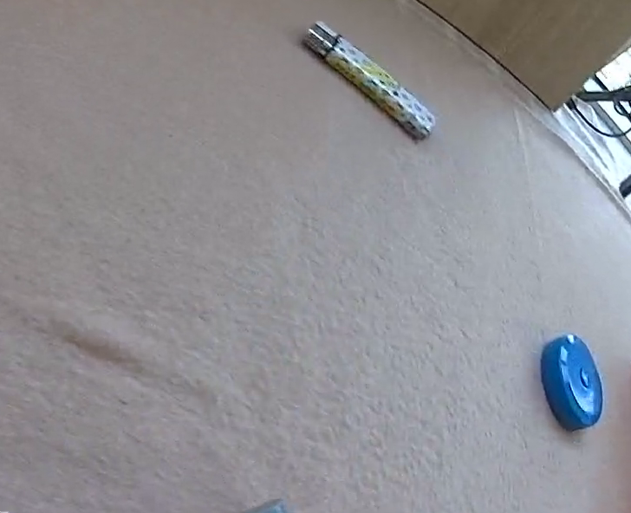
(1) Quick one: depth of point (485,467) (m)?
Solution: 0.198
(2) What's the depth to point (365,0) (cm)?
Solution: 34.1
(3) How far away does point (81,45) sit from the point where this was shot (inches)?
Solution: 7.4
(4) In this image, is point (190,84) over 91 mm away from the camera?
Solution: Yes
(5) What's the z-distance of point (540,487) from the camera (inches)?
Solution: 8.4
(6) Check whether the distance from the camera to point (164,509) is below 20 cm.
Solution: Yes
